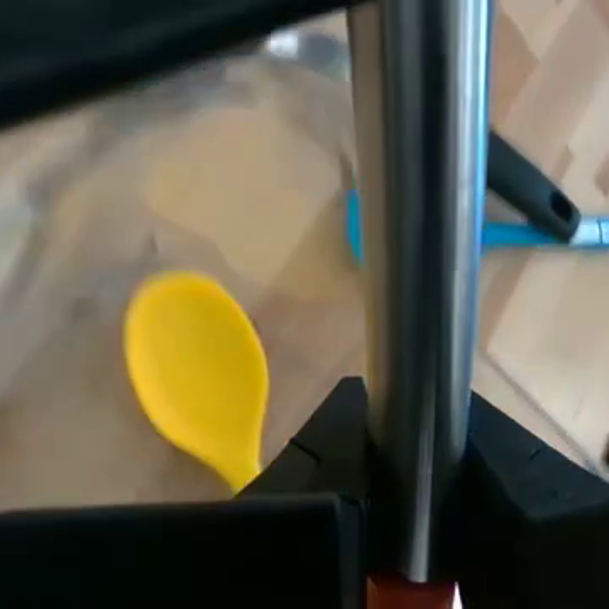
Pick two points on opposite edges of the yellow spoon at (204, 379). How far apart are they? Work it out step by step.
Actual size: about 4.3 cm
Edge pixels: (139, 405), (264, 357)
Size in pixels = sqrt((264 - 139)^2 + (405 - 357)^2) = 134 px
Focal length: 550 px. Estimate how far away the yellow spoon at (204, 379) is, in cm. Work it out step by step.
Depth = focal length * actual size / size in pixels = 550 * 4.3 / 134 = 17.6 cm
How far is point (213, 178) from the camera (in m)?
0.21
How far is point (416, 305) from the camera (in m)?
0.06
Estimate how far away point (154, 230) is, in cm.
19.3
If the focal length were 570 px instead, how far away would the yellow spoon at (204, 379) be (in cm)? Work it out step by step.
Depth = focal length * actual size / size in pixels = 570 * 4.3 / 134 = 18.3 cm
